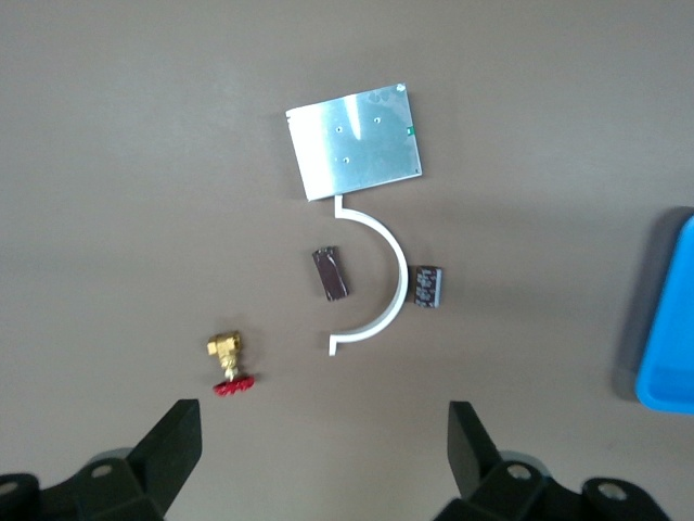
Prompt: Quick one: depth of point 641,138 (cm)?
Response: 49.1 centimeters

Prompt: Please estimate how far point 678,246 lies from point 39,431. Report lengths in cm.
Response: 85.7 centimeters

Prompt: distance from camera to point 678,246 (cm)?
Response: 49.2 centimeters

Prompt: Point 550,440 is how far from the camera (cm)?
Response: 58.4 centimeters

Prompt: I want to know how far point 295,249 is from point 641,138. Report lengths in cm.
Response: 43.2 centimeters

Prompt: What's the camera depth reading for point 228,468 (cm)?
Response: 59.1 centimeters

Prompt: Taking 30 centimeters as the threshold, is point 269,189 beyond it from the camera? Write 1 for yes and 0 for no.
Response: 1

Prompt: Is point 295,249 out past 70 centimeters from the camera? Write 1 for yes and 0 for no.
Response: 0

